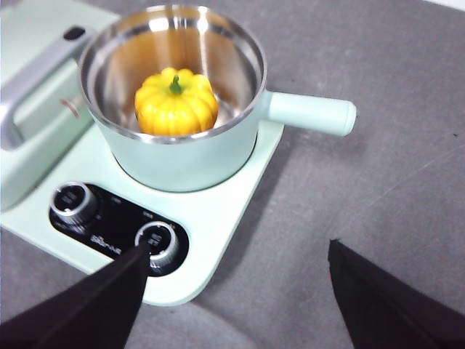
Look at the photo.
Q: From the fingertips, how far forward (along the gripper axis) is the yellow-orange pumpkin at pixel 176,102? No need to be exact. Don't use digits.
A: Twenty centimetres.
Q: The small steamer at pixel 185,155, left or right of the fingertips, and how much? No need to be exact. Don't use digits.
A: Left: four centimetres.
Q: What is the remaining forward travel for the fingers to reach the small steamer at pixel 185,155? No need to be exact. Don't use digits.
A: Fourteen centimetres.
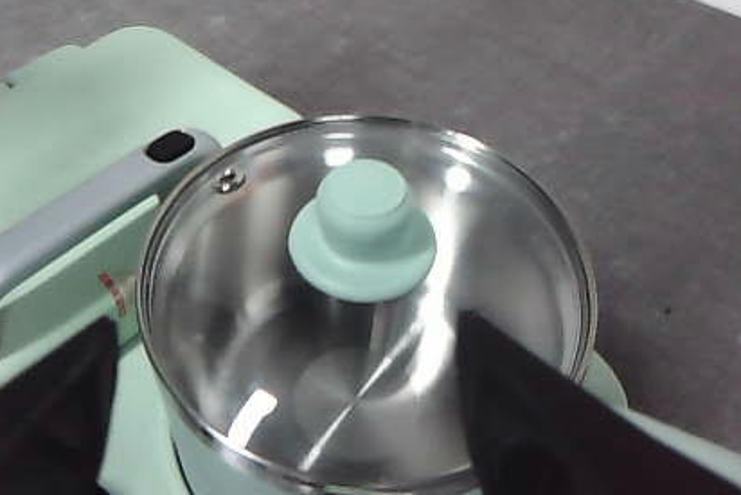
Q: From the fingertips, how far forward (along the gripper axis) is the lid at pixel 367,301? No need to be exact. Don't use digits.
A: Twelve centimetres.
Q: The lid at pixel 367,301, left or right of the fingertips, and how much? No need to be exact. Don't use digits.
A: Right: three centimetres.
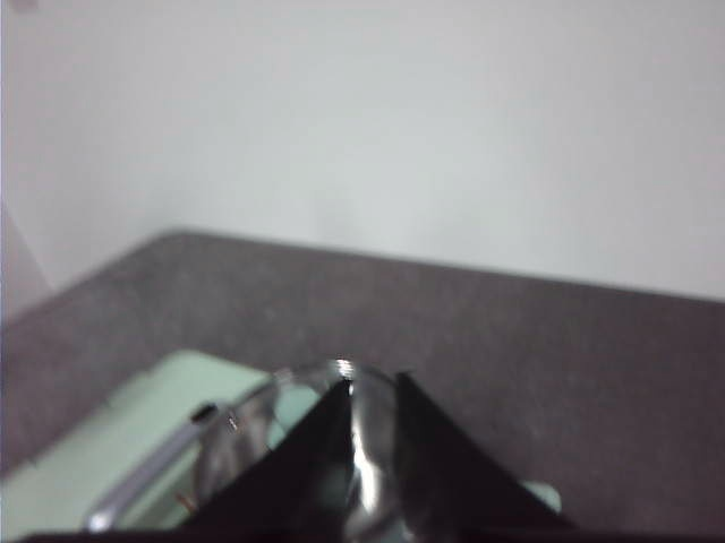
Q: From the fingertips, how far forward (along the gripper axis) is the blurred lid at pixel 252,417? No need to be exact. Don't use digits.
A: Twenty-two centimetres.
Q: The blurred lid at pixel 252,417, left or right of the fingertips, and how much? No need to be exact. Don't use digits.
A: Left: nine centimetres.
